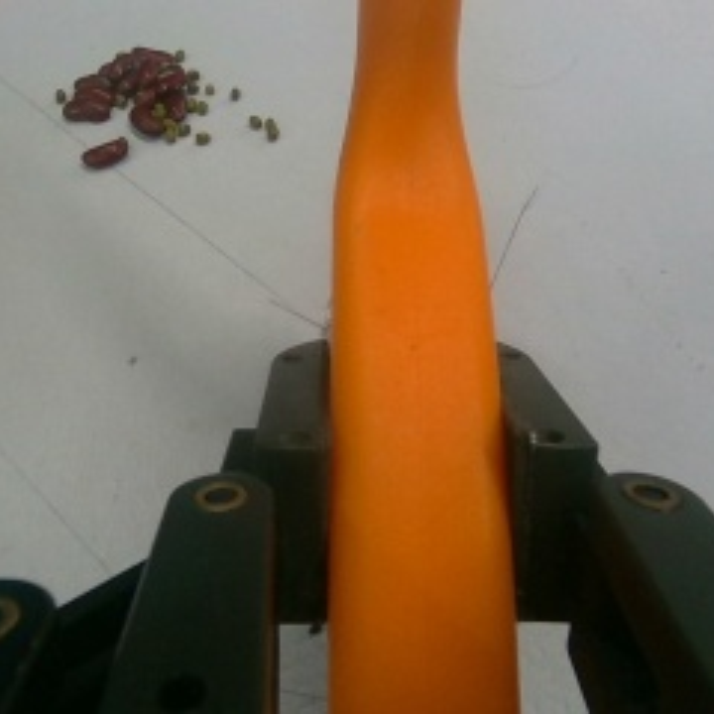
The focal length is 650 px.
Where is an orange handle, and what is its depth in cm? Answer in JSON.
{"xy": [423, 658], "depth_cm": 7.1}
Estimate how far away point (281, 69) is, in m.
0.268
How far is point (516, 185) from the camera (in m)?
0.239
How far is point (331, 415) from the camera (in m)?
0.088
